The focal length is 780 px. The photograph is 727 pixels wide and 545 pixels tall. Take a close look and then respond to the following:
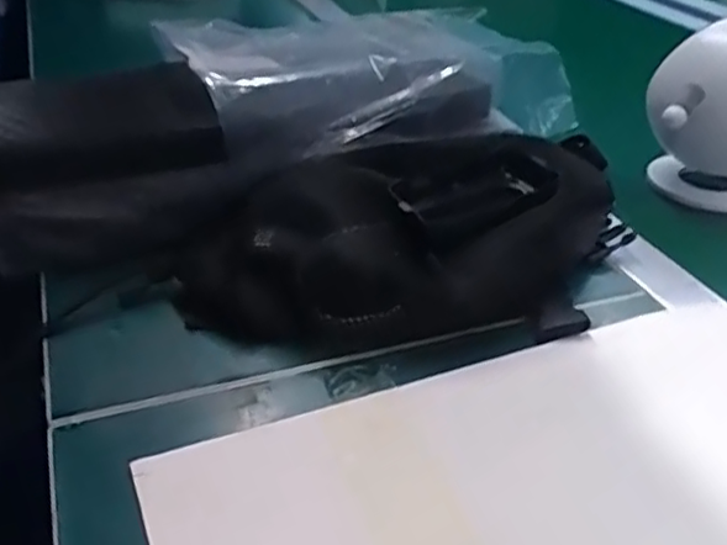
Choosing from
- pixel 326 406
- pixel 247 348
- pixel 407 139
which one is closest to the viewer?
pixel 326 406

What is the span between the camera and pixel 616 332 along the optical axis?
1.418 feet

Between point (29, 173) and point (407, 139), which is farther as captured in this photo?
point (407, 139)

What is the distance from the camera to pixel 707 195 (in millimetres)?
620

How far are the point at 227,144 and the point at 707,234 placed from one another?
557 mm

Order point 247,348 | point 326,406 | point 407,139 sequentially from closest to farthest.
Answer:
point 326,406
point 247,348
point 407,139

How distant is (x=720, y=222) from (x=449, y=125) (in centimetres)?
40.8

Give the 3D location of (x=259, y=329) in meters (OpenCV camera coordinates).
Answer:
(-0.059, 0.033, 0.444)

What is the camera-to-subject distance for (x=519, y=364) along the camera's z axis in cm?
41.4

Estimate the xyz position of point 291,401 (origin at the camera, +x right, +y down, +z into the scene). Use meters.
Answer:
(-0.036, 0.065, 0.393)

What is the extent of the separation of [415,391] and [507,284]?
89 mm

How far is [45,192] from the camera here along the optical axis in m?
0.454

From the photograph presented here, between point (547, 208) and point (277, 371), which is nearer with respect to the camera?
point (277, 371)

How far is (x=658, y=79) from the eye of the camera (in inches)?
22.14

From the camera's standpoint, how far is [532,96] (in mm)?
560

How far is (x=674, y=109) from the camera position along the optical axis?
21.45 inches

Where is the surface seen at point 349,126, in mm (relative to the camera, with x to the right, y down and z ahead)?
(-9, -95, 504)

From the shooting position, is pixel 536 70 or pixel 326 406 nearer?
pixel 326 406

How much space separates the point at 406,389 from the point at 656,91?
0.320 metres

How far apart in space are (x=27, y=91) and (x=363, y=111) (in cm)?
23.7

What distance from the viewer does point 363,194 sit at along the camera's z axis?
1.507 ft

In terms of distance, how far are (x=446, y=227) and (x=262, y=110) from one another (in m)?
0.136

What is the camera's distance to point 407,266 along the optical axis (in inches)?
17.28
